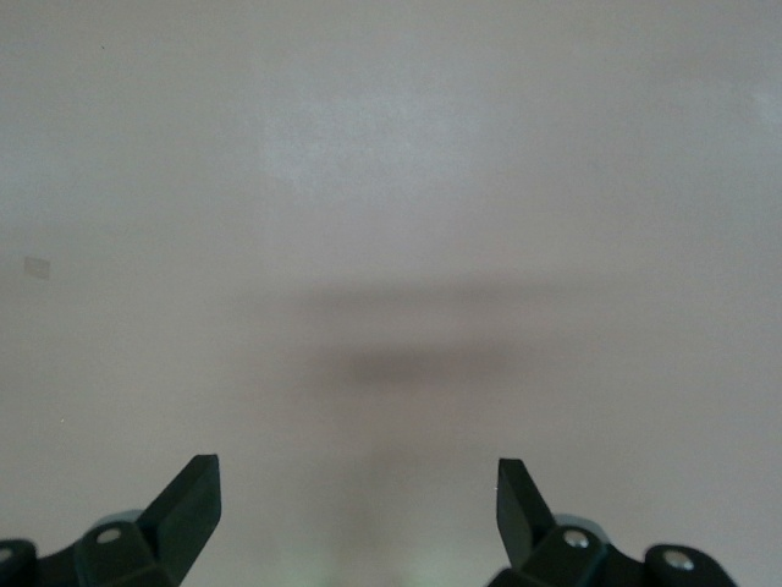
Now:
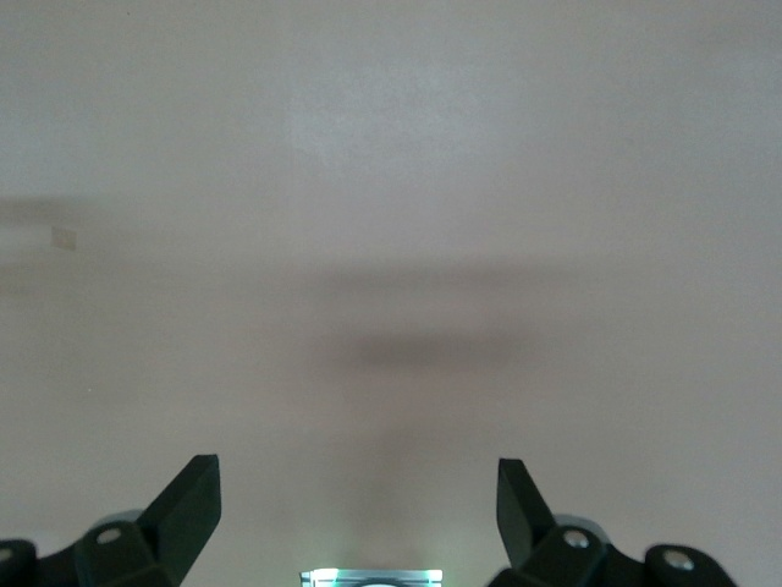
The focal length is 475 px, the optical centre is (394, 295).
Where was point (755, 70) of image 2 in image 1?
[708, 97]
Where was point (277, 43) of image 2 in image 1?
[250, 75]
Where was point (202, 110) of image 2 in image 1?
[176, 140]
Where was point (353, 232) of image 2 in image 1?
[328, 258]
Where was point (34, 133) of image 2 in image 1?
[8, 165]
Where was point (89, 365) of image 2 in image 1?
[63, 395]
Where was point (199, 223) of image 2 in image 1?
[175, 251]
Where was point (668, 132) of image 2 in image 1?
[631, 156]
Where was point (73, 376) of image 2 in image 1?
[46, 407]
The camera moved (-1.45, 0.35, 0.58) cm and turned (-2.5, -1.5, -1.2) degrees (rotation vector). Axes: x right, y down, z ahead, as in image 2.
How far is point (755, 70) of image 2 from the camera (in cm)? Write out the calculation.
In image 1: (708, 97)
Lens distortion: small
Corrected for the turn = (708, 97) rotated by (2.5, 1.5, 1.2) degrees = (737, 75)
Parallax in x = 737 - 755 = -18 px
Pixels from centre = 737 - 394 = 343 px
Depth = (focal length * move right - pixels from centre * move ahead) / parallax = (475 * (-1.45) - 343 * 0.58) / (-18) = (-688.75 - 198.94) / (-18) = -887.69 / (-18) = 49.3 cm
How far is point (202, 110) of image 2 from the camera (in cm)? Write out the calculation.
In image 1: (176, 140)
Lens distortion: small
Corrected for the turn = (176, 140) rotated by (2.5, 1.5, 1.2) degrees = (191, 114)
Parallax in x = 191 - 202 = -11 px
Pixels from centre = 191 - 394 = -203 px
Depth = (focal length * move right - pixels from centre * move ahead) / parallax = (475 * (-1.45) - (-203) * 0.58) / (-11) = (-688.75 - (-117.74)) / (-11) = -571.01 / (-11) = 51.9 cm
